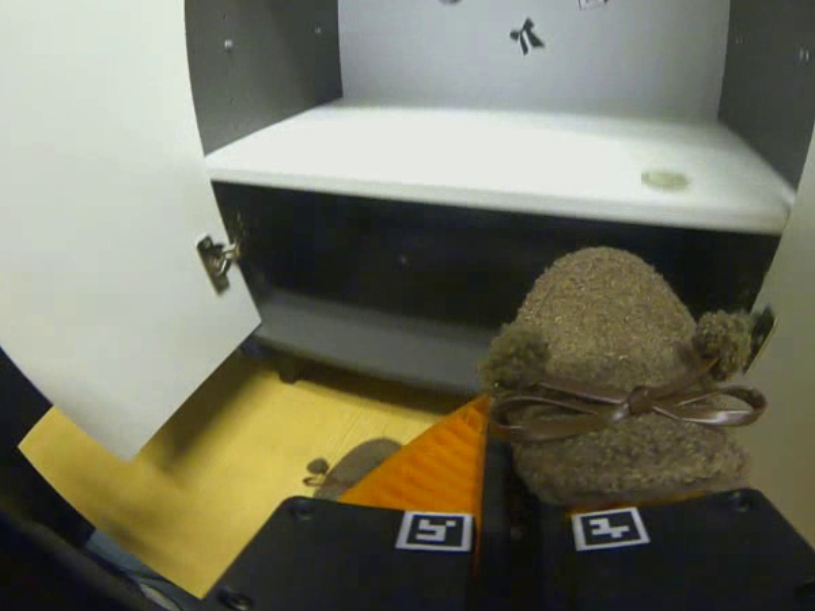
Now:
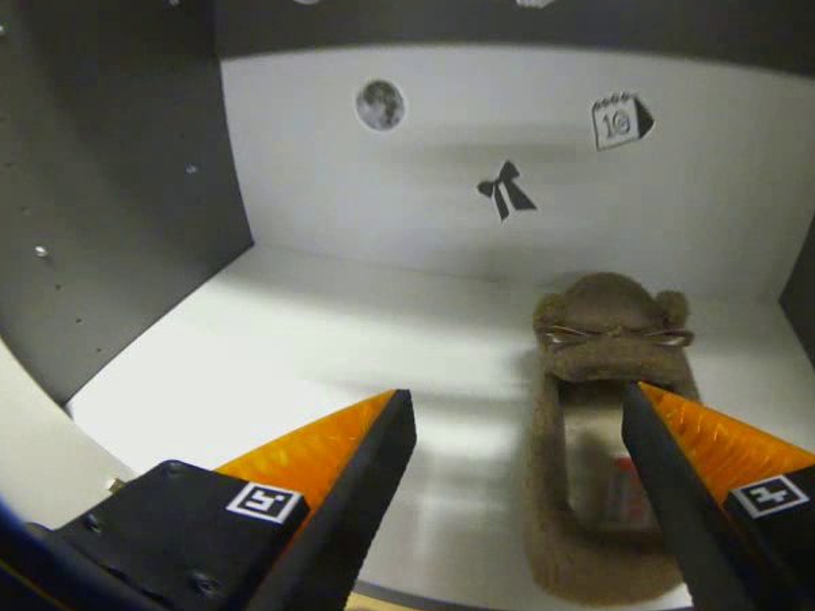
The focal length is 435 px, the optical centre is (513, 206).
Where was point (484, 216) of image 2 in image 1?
[513, 53]
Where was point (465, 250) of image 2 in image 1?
[500, 80]
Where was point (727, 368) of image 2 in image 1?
[672, 128]
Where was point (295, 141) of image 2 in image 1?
[390, 17]
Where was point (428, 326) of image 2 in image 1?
[478, 113]
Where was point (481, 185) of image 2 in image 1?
[511, 33]
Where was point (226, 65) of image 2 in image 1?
out of view
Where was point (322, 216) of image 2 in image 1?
[402, 67]
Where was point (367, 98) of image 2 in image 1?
out of view
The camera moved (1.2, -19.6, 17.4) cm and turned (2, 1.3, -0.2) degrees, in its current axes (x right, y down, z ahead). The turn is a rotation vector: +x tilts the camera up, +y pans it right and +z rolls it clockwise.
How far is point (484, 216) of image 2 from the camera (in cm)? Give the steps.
In image 1: (513, 53)
Lens distortion: too large to triangulate
Depth ≈ 32.4 cm
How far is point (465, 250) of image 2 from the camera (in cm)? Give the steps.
In image 1: (500, 80)
Lens distortion: too large to triangulate
Depth ≈ 34.2 cm
